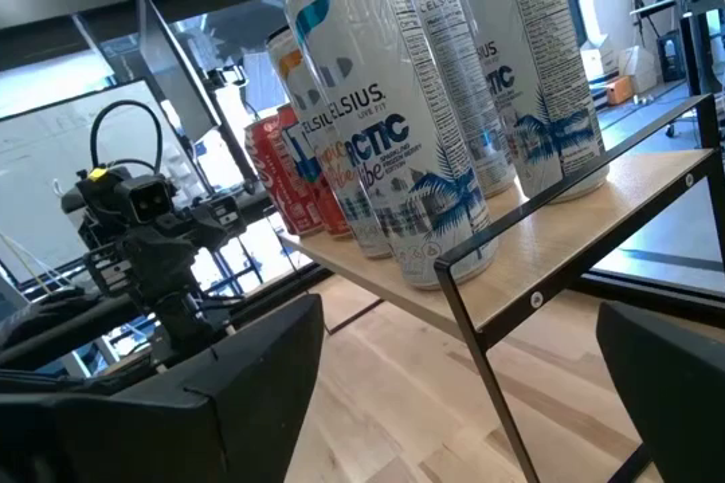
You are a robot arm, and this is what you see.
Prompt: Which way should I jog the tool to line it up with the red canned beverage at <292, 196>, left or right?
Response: Left

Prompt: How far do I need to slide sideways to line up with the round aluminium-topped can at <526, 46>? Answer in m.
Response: 0.051 metres right

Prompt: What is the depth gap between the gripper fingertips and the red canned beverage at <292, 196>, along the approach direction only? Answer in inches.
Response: Around 13.9 inches

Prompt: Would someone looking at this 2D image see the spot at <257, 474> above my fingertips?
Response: No

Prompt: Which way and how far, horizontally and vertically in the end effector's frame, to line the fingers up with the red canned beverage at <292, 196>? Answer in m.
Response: 0.156 metres left and 0.060 metres down

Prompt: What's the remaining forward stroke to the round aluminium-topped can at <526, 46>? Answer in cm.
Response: Around 20.2 centimetres

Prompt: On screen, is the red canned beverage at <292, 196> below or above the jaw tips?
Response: Above

